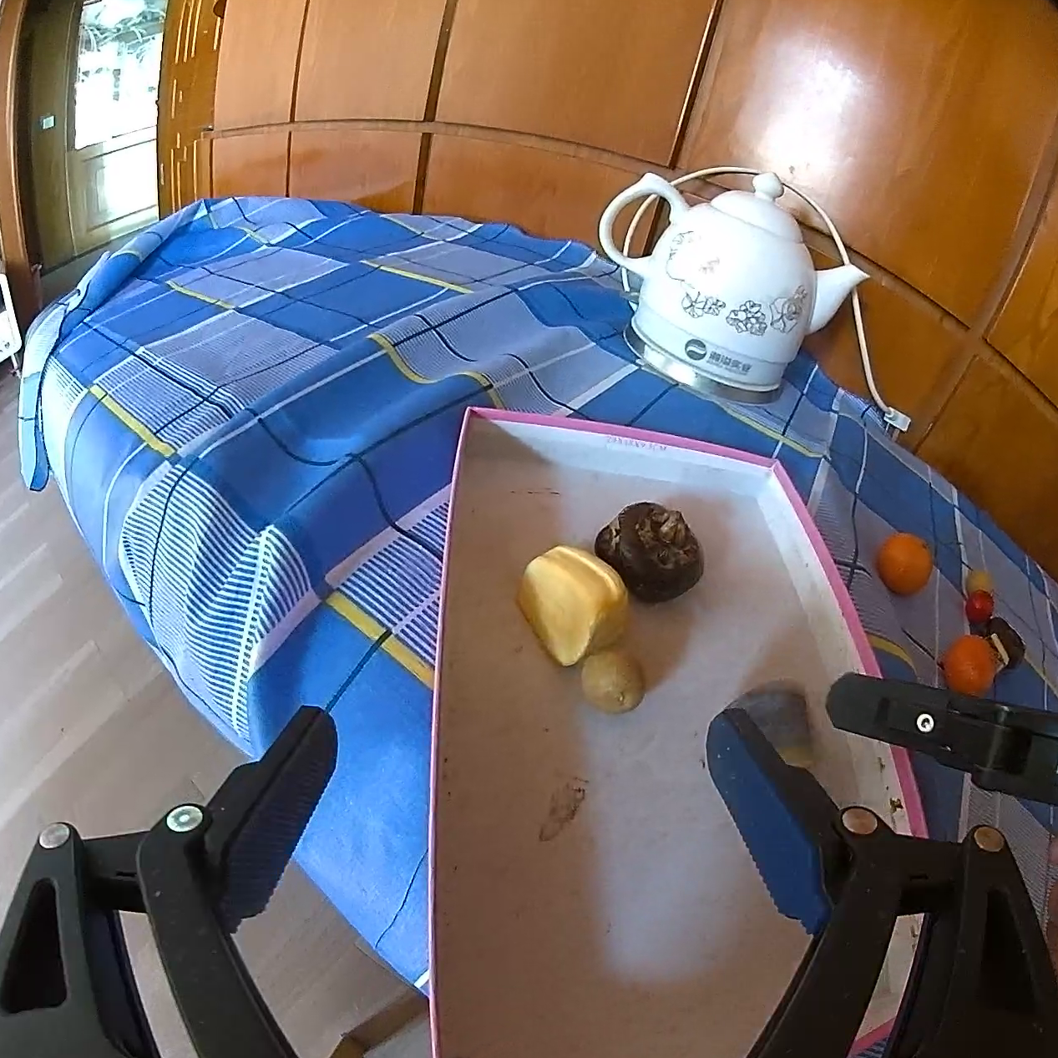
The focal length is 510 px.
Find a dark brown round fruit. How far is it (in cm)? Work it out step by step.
Pixel: (651, 545)
Edges: (620, 513), (688, 589)
Span in the image = √((688 − 620)² + (589 − 513)²) = 102 px
Actual span ≈ 4.4 cm
Depth = focal length × actual span ÷ span in the image = 510 × 4.4 ÷ 102 = 22.0 cm
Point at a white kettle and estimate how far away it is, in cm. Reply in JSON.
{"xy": [735, 292], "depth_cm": 31.6}
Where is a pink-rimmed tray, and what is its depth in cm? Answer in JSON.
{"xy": [605, 922], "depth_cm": 13.4}
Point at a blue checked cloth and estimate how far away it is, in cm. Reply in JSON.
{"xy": [243, 402], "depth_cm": 26.6}
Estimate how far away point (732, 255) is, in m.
0.304
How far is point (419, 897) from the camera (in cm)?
14.0
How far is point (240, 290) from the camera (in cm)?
39.3
